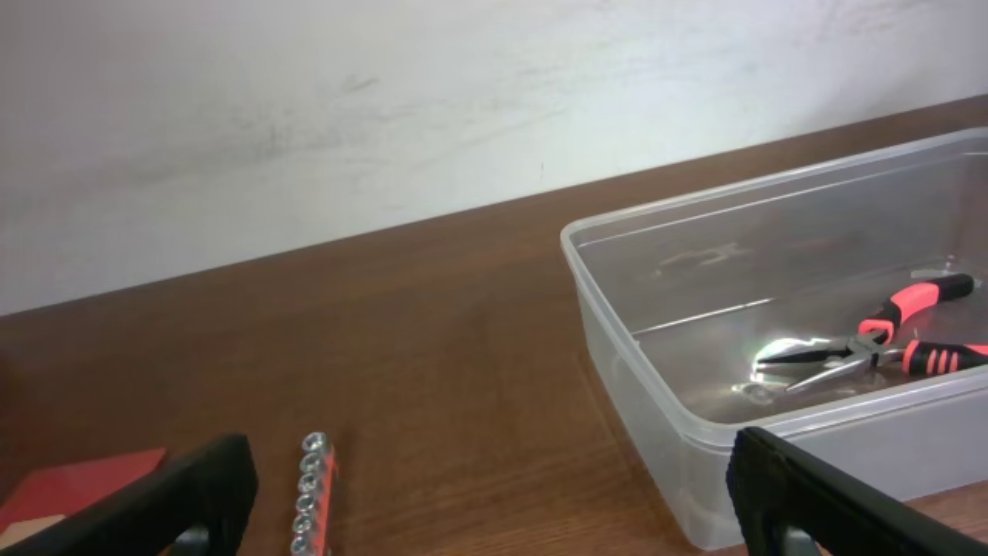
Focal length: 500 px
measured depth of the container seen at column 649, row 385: 211 millimeters
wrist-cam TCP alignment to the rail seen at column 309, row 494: left: 103 millimeters, then down: 158 millimeters
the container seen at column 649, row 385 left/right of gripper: right
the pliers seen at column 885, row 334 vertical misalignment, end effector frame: down: 98 millimeters
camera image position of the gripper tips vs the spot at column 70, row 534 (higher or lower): higher
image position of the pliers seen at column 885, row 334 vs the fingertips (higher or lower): higher
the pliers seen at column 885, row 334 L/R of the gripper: right
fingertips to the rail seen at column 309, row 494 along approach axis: 126 millimeters
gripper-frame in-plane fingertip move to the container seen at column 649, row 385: right: 65 millimeters, then down: 61 millimeters
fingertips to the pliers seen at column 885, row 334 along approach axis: 197 millimeters
